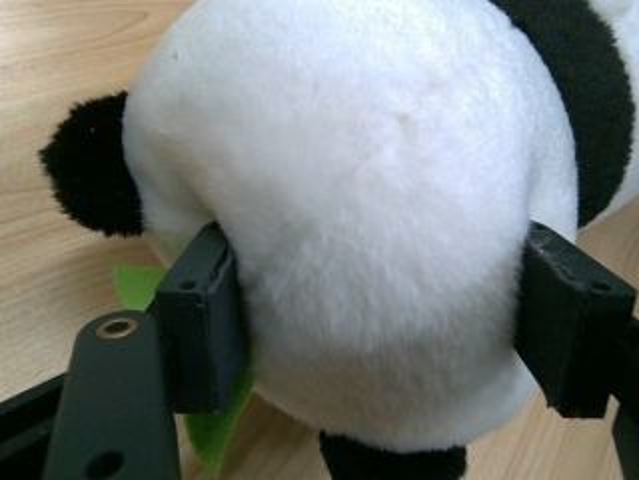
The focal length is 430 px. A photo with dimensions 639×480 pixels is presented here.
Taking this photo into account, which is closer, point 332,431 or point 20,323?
point 332,431

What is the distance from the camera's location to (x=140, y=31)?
207 millimetres

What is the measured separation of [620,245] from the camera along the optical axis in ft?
0.932

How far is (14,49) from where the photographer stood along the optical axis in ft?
0.569

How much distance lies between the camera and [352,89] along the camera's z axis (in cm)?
8.1

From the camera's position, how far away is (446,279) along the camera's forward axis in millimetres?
76

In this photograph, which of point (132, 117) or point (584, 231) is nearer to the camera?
point (132, 117)

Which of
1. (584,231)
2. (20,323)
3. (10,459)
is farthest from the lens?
(584,231)

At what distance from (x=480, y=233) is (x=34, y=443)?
7.7 centimetres

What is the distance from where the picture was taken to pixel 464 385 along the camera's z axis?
8.1 cm

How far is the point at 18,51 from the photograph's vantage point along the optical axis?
174 mm

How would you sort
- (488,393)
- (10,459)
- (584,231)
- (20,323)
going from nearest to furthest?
(10,459) → (488,393) → (20,323) → (584,231)

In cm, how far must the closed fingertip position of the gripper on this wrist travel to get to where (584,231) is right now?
22.7

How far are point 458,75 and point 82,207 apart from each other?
0.100m

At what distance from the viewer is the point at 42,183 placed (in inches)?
5.91

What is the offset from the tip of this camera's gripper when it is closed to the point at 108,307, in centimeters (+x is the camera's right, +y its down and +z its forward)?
(-8.0, 1.5, 2.6)

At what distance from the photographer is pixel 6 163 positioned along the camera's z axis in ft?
0.489

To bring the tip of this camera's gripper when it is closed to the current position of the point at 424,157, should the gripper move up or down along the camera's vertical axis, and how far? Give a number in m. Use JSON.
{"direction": "up", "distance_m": 0.021}

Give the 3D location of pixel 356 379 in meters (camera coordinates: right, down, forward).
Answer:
(0.007, 0.026, 0.080)

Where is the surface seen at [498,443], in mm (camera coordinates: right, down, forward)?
(71, 80, 170)

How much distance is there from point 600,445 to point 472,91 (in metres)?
0.189

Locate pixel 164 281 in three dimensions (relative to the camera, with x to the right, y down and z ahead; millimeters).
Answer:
(-26, 7, 73)

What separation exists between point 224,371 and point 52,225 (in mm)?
102

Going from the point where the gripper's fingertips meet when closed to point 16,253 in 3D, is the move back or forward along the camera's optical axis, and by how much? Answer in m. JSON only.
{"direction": "forward", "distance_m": 0.024}

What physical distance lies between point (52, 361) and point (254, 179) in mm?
92

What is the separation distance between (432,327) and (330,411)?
0.027 metres

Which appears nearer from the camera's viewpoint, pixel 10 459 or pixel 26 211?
pixel 10 459
